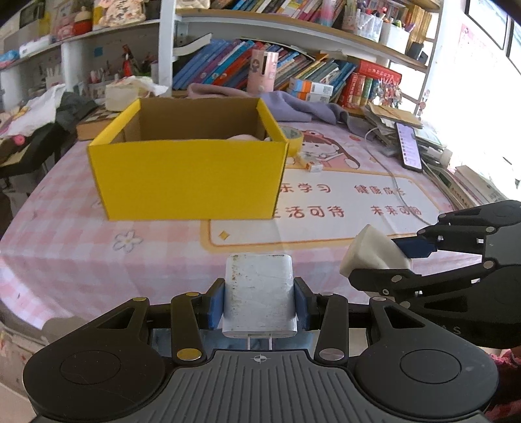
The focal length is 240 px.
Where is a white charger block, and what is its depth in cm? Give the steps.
Position in the image: (259, 293)
Edges: (259, 253), (259, 338)
Span in the image = 338 - 253 = 85 px
Actual span ≈ 4.8 cm
Depth = focal length * actual span / span in the image = 240 * 4.8 / 85 = 13.6 cm
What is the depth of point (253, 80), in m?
0.653
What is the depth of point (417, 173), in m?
0.565
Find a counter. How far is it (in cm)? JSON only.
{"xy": [65, 260], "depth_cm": 23.5}
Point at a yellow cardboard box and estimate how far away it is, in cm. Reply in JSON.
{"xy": [189, 179], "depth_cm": 27.0}
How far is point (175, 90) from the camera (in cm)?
68.8
